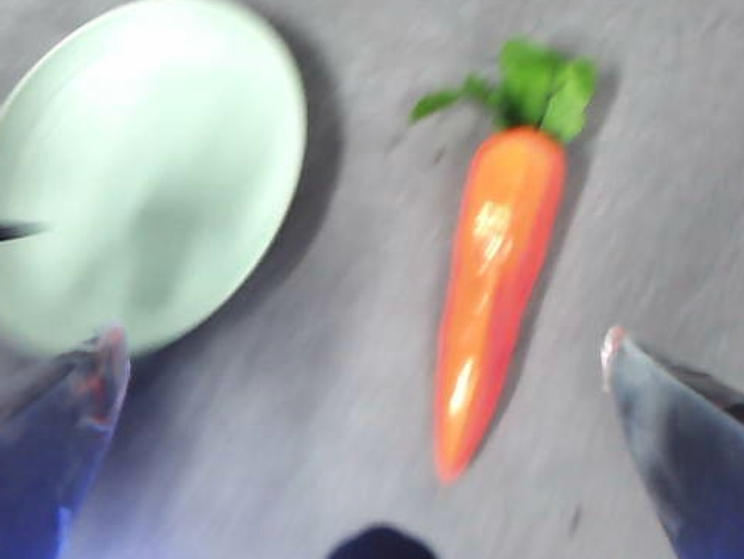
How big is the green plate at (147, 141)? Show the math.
True size ≈ 21.6 cm
Edges: (17, 345), (250, 12)
Apparent size = √((250 − 17)² + (345 − 12)²) = 406 px
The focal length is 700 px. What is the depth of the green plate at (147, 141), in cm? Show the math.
Depth = focal length × true size ÷ apparent size = 700 × 21.6 ÷ 406 = 37.2 cm
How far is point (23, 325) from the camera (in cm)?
37.8
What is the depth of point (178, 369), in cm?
34.4
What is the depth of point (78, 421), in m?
0.101
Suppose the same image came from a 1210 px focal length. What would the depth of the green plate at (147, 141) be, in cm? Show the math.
Depth = focal length × true size ÷ apparent size = 1210 × 21.6 ÷ 406 = 64.4 cm
